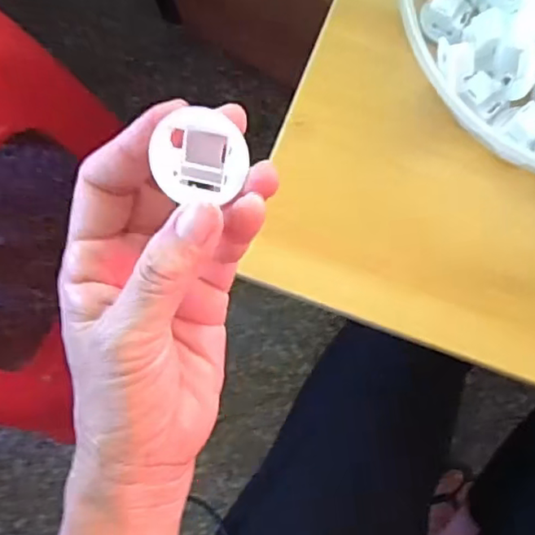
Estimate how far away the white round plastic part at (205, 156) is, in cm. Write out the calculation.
Endpoints: (147, 158), (250, 158)
Actual size ≈ 3.6 cm
Size in pixels = 250 - 147 = 103 px
Focal length ≈ 560 px
Distance from the camera = focal length * actual size / size in pixels = 560 * 3.6 / 103 = 19.6 cm
